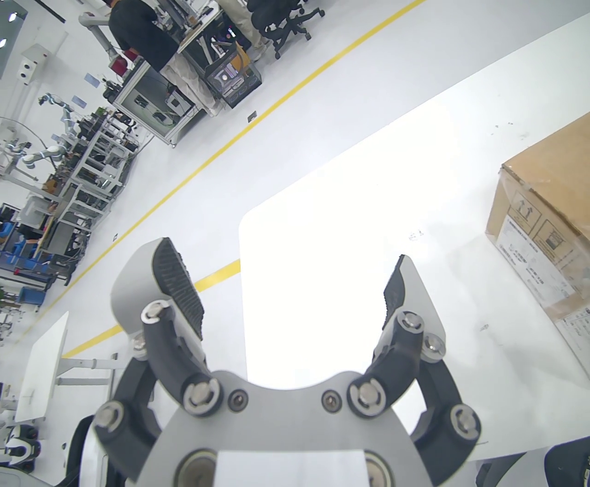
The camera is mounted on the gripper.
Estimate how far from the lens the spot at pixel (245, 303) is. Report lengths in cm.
53.4 cm

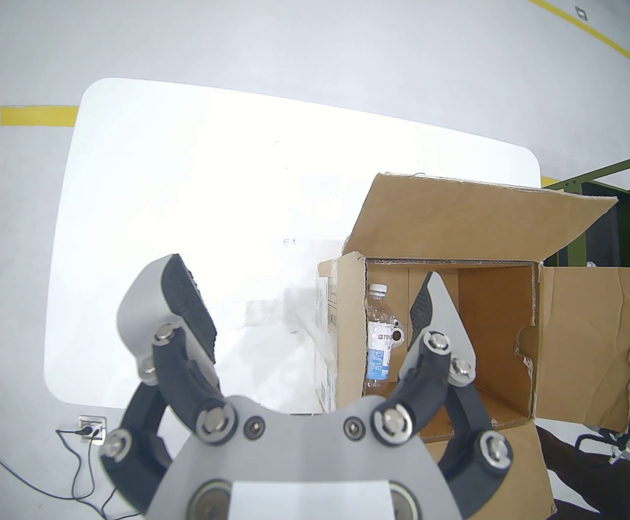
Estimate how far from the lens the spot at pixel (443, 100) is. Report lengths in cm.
118.1 cm

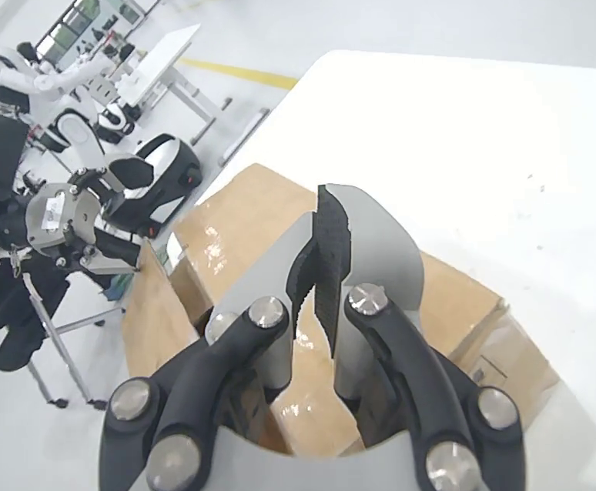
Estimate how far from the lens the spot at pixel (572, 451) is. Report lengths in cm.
24.7 cm

